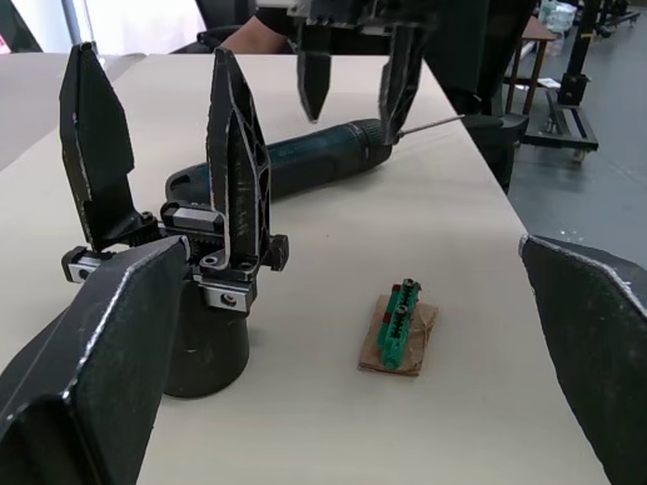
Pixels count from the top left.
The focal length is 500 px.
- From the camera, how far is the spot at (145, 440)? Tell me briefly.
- The estimated depth of the spot at (145, 440) from the camera is 7.9 centimetres.
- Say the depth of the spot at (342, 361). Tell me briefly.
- The spot at (342, 361) sits 23.4 centimetres from the camera.
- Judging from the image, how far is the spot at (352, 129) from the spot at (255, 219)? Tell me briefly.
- Measured point to point, the spot at (352, 129) and the spot at (255, 219) are 20.4 centimetres apart.
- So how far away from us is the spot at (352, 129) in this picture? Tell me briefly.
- The camera sees the spot at (352, 129) at a depth of 35.6 centimetres.
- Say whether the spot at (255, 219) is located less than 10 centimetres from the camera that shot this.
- no
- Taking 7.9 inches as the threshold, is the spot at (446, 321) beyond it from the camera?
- yes
